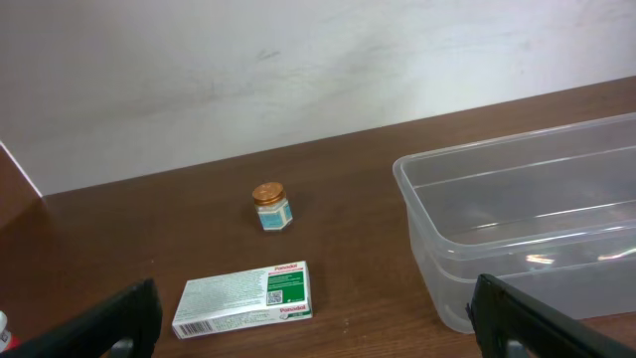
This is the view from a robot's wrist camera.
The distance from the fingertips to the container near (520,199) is 30.7 cm.
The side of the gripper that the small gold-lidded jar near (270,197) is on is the left.
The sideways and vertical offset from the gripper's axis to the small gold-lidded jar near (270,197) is 5.8 cm to the left and 11.8 cm down.
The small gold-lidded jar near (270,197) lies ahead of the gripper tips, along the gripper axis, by 26.9 cm.
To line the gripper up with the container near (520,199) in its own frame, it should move 20.4 cm to the right and 8.8 cm down.
